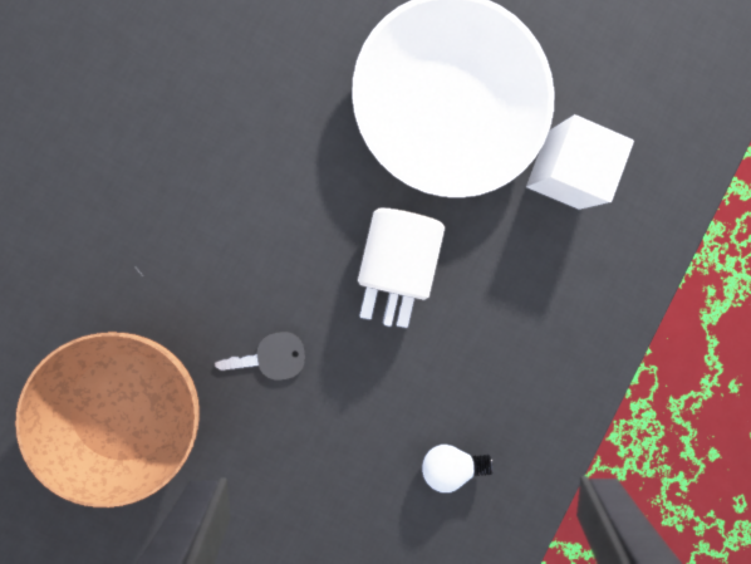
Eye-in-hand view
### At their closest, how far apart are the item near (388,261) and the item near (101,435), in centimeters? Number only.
9.8

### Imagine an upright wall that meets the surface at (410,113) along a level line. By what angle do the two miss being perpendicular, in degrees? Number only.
0

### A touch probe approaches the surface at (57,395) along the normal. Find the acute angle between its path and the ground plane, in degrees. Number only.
38

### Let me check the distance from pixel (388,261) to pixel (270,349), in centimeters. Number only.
9.0

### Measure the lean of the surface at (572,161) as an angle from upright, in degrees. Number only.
90

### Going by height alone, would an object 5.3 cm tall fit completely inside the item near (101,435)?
no

